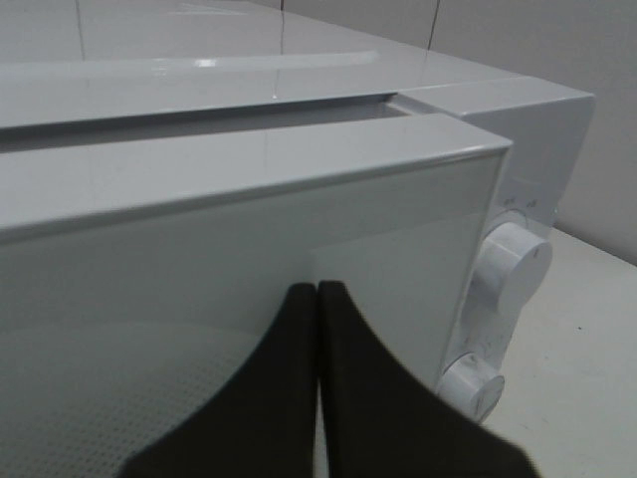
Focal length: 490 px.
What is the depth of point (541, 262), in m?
0.20
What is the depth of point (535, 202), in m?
0.21
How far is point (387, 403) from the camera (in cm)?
6.9
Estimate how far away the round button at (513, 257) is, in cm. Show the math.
Real span: about 3.3 cm
Endpoints: (489, 305), (528, 231)
Span in pixels = sqrt((528 - 489)^2 + (305 - 231)^2) = 84 px
Distance from the camera = focal length * real span / span in pixels = 490 * 3.3 / 84 = 19.2 cm
